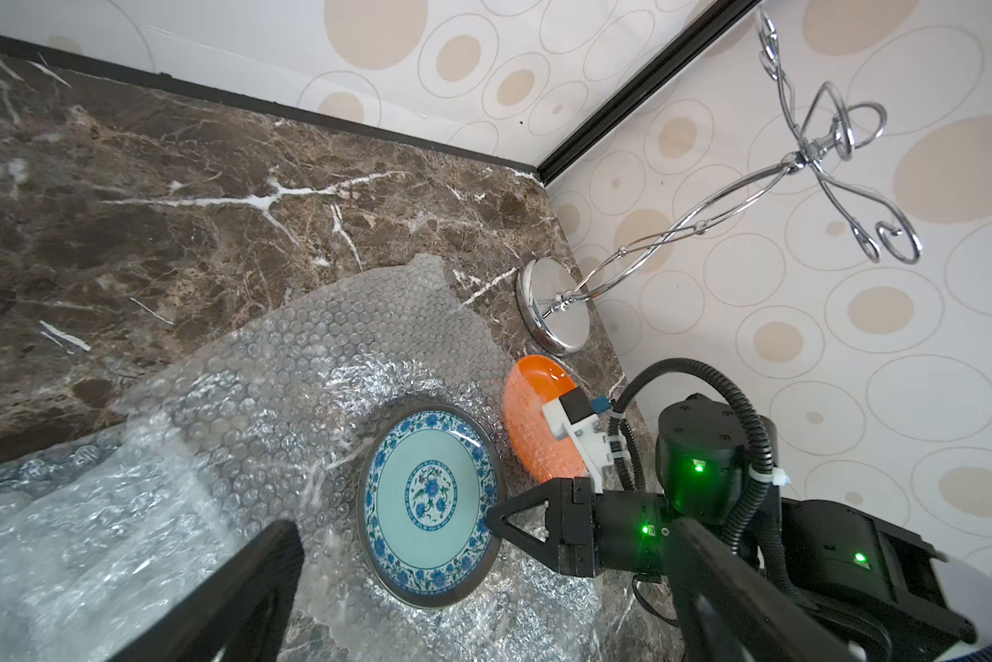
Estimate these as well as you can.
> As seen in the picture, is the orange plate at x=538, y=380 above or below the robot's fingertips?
Above
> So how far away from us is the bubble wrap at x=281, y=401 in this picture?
28.2 centimetres
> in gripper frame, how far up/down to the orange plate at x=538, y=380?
Down 16.9 centimetres
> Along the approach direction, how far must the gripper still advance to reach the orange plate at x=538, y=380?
31.9 centimetres
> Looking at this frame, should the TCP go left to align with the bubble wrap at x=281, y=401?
Yes
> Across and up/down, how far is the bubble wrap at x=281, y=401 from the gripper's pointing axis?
Left 15.1 centimetres; down 8.4 centimetres
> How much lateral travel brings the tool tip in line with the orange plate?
Right 7.1 centimetres
